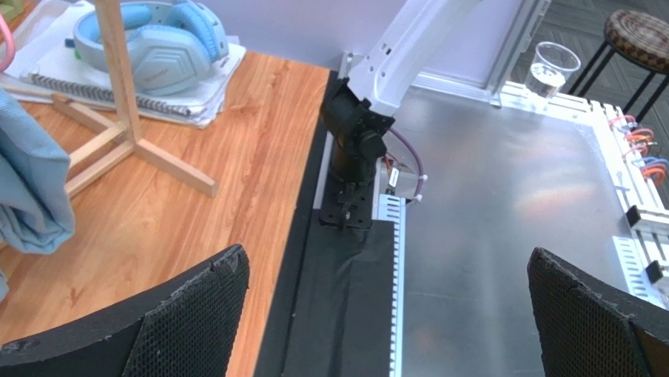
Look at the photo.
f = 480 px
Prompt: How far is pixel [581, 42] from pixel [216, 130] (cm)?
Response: 282.7 cm

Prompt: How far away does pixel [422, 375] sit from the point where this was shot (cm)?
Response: 53.1 cm

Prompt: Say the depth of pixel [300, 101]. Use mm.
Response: 814 mm

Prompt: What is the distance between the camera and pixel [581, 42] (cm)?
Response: 283.7 cm

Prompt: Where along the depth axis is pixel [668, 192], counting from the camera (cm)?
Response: 201.5 cm

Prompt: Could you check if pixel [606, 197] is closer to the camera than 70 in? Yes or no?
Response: yes

